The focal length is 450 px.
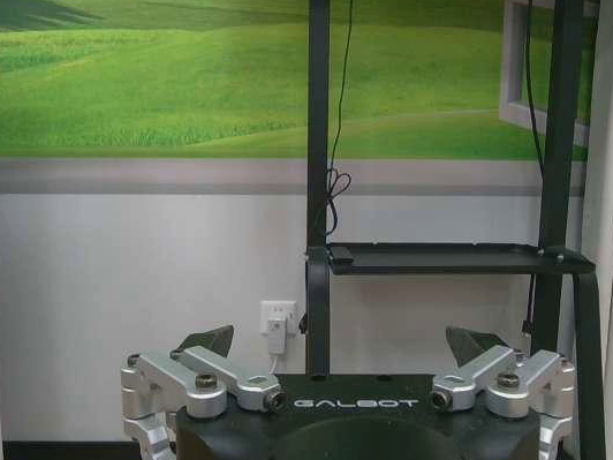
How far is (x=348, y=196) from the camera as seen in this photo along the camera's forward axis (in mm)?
1071

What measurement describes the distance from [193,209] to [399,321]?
1.864 feet

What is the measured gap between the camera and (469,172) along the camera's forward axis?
1056 mm

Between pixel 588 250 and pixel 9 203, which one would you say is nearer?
pixel 588 250

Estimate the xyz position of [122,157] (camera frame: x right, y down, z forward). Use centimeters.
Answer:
(-42.8, -16.9, 106.0)

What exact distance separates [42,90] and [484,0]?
102.7 centimetres

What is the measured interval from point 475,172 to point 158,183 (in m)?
0.747

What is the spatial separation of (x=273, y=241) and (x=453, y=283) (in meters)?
0.449

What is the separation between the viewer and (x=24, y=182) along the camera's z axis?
1.069 m

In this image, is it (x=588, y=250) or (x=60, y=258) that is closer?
(x=588, y=250)

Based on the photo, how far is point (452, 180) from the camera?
105.9 cm

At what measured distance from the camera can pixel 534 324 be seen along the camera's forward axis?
1.005 meters

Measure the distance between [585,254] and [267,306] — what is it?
752mm

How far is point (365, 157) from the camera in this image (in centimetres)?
105.6

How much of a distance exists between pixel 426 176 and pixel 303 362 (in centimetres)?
54.3

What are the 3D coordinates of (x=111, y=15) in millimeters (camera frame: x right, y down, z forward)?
(-438, -482, 1018)

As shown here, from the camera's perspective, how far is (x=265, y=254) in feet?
3.564

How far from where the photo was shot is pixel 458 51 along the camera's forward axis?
3.345ft

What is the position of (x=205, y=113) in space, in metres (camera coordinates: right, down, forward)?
(-0.232, -0.268, 1.044)

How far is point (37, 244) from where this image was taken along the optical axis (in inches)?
42.90
